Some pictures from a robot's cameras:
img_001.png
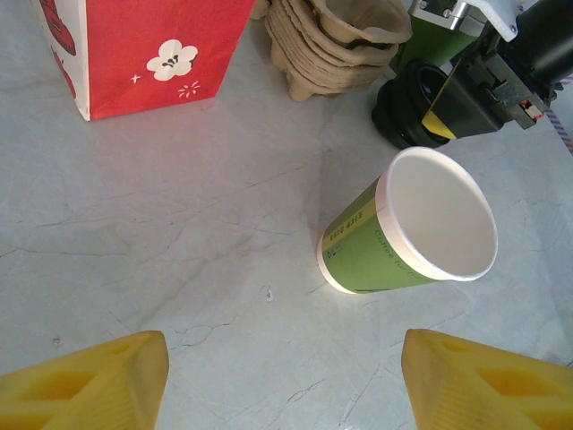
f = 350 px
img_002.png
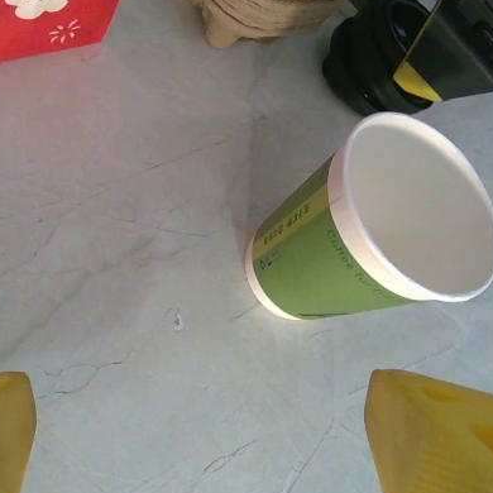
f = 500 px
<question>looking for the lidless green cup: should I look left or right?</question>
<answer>right</answer>
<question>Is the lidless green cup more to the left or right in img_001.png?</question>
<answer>right</answer>
